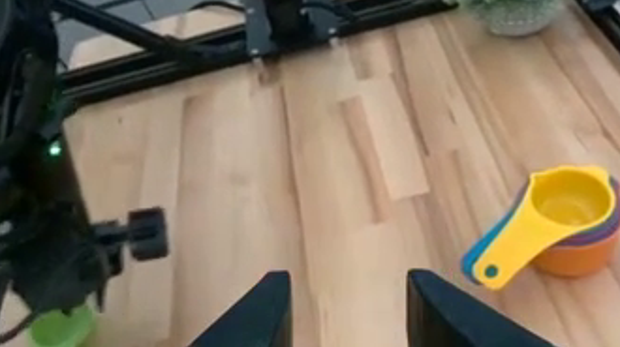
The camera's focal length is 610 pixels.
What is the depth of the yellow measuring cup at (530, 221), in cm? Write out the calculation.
Real span ≈ 13.9 cm
Edges: (463, 263), (607, 175)
Span in pixels = √((607 - 463)² + (263 - 175)²) = 169 px
Depth = focal length · real span / span in pixels = 610 · 13.9 / 169 = 50.2 cm
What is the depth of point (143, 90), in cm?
85.5
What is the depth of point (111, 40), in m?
0.940
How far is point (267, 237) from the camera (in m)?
0.627
